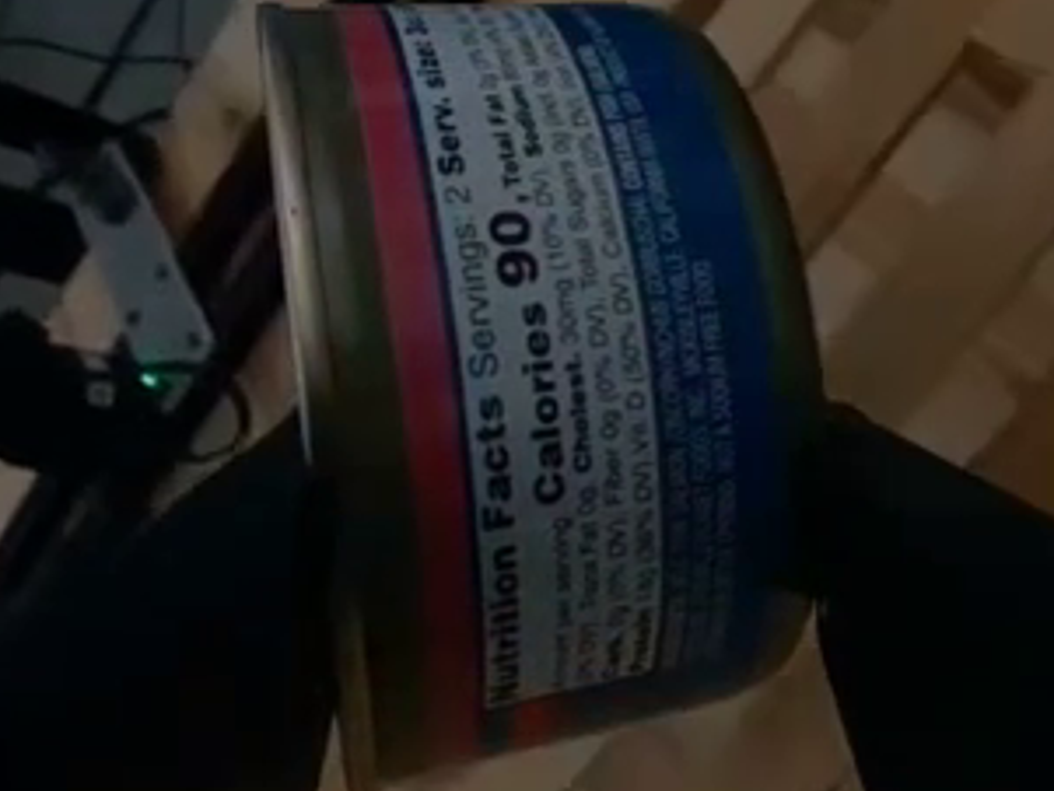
**The length of the tin is what, in m?**
0.066

**Distance of the tin from the lens, in m?**
0.089

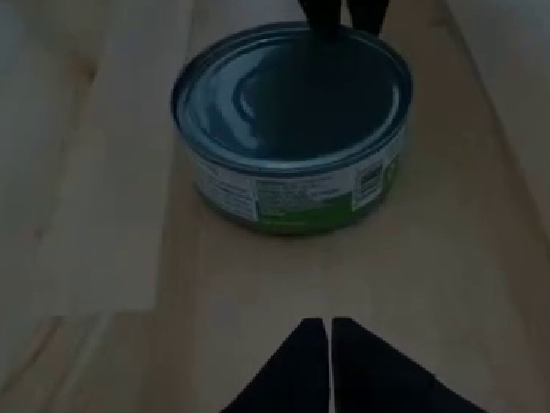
**Distance of the blue-silver lidded tin from the lens, in m?**
0.163

